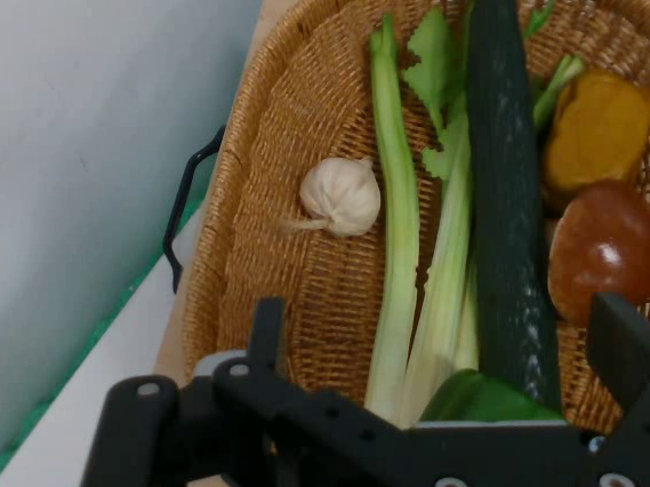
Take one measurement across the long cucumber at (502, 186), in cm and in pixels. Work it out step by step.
True span ≈ 3.4 cm
Edges: (474, 188), (539, 184)
Span in pixels = sqrt((539 - 474)^2 + (188 - 184)^2) = 65 px
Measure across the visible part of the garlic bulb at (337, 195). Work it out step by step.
True span ≈ 5.0 cm
Edges: (299, 190), (380, 201)
Span in pixels = sqrt((380 - 299)^2 + (201 - 190)^2) = 82 px
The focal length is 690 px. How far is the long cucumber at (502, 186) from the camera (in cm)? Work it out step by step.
Distance from the camera = focal length * true span / span in pixels = 690 * 3.4 / 65 = 36.1 cm
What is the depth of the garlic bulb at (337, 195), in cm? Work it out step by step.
Distance from the camera = focal length * true span / span in pixels = 690 * 5.0 / 82 = 42.1 cm
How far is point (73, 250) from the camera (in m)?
0.609
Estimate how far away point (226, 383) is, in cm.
13.1
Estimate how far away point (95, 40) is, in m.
0.533
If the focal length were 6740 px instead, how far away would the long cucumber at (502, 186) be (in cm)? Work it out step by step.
Distance from the camera = focal length * true span / span in pixels = 6740 * 3.4 / 65 = 352.6 cm
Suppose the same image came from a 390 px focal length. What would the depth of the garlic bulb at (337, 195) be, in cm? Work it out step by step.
Distance from the camera = focal length * true span / span in pixels = 390 * 5.0 / 82 = 23.8 cm
